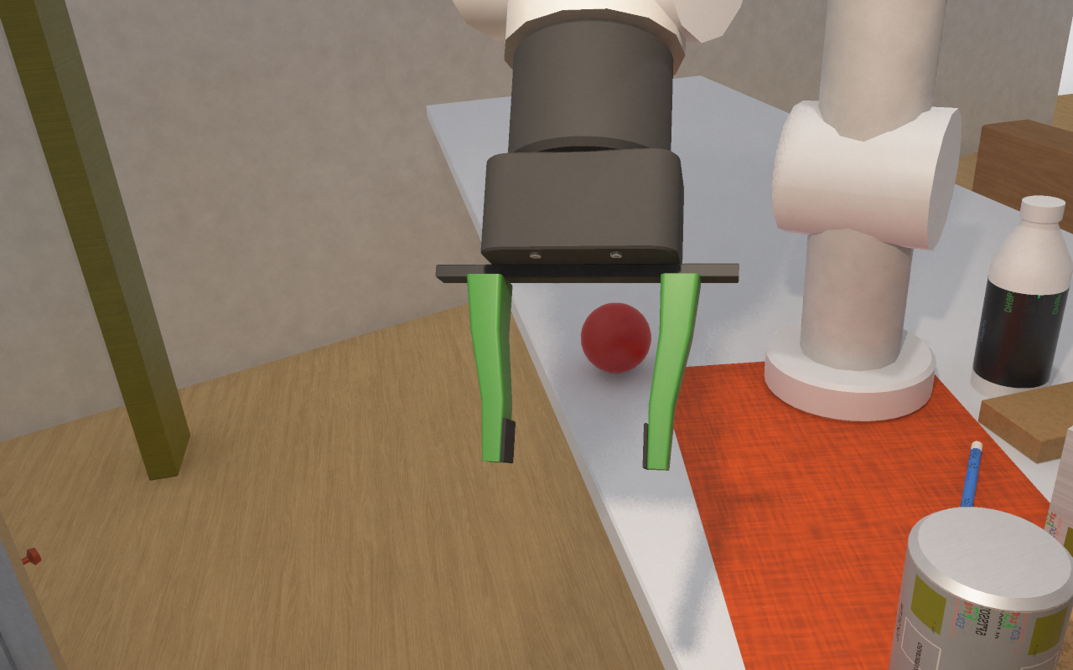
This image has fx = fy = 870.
> What's the additional depth of the point at column 80, row 665 compared with the ball at column 615, row 337?
3.2 feet.
> What's the additional depth of the pen at column 971, row 475 compared with the point at column 954, row 595?
0.8 feet.
> What's the additional depth of the point at column 284, row 612 compared with the point at column 951, row 210?
2.3 feet.
> What's the additional depth of the point at column 364, row 374 compared with the point at column 313, row 499?
2.0 feet.
> What's the additional depth of the point at column 261, row 263 compared with the bottle at column 1023, row 303?
7.0 feet.
> how far apart the ball at column 615, row 337 and the point at column 261, row 263
7.4 feet.
> Estimate the true distance between the pen at column 971, row 475 and the bottle at column 1023, row 303.
0.5 feet.
> Q: distance between the point at column 951, row 210 and the point at column 364, row 374?
6.6 feet.
